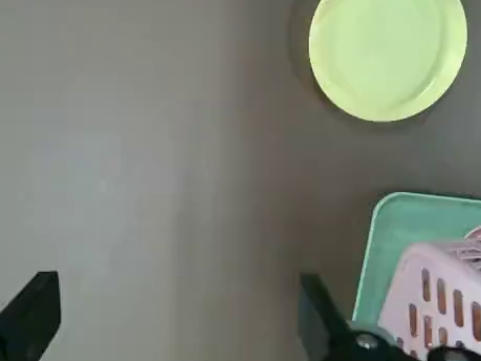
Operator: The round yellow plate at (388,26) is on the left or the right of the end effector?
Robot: right
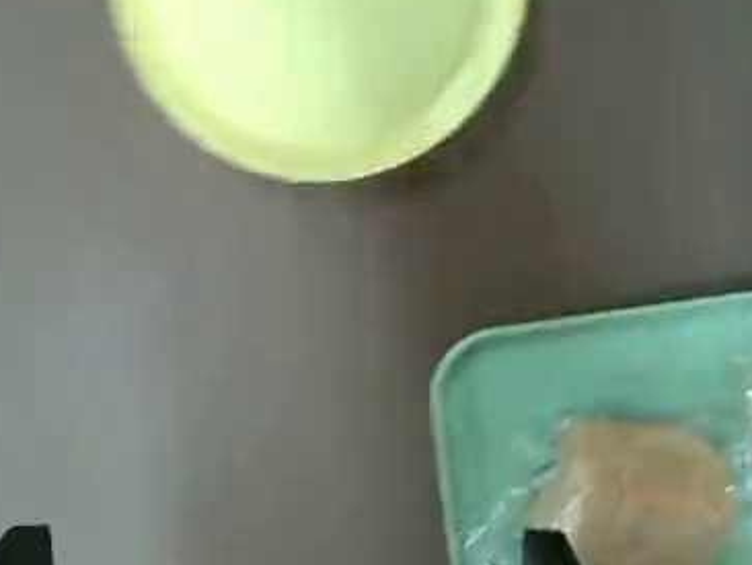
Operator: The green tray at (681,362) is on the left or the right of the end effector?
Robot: right
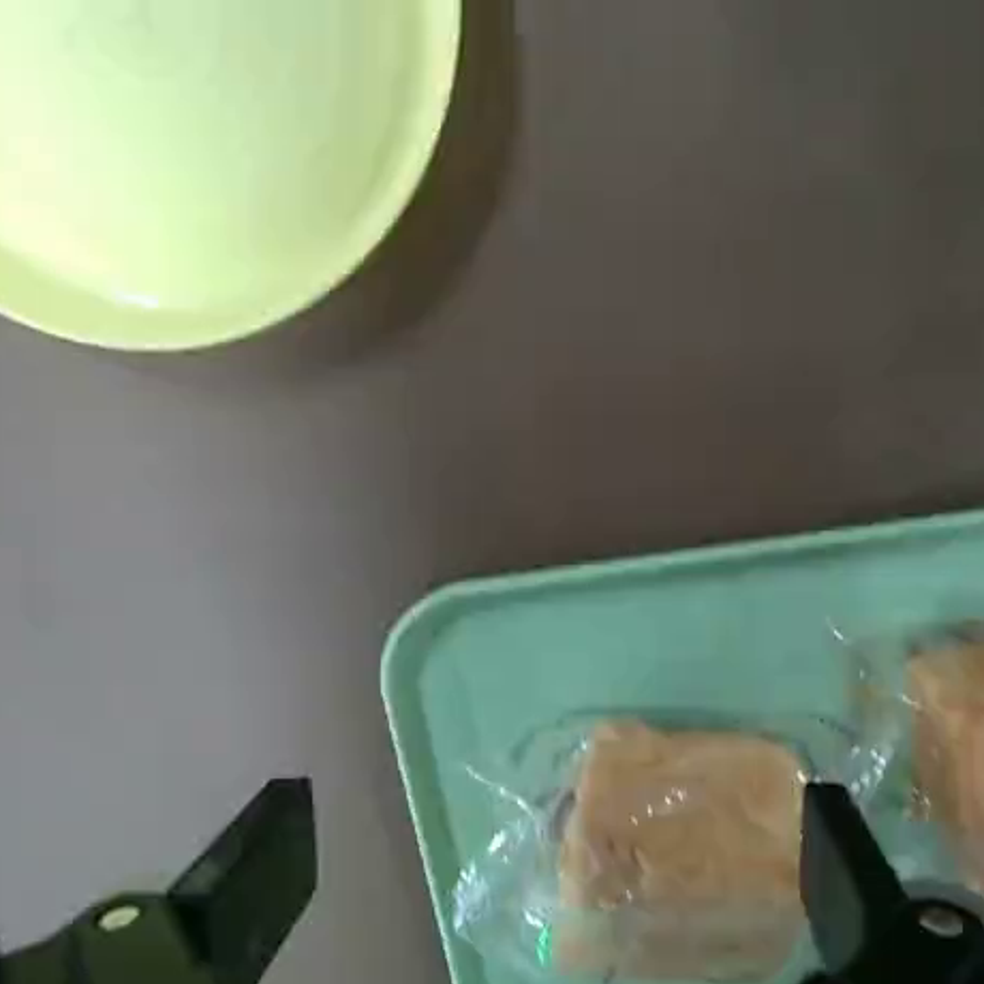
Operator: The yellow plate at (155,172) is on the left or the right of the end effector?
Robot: left
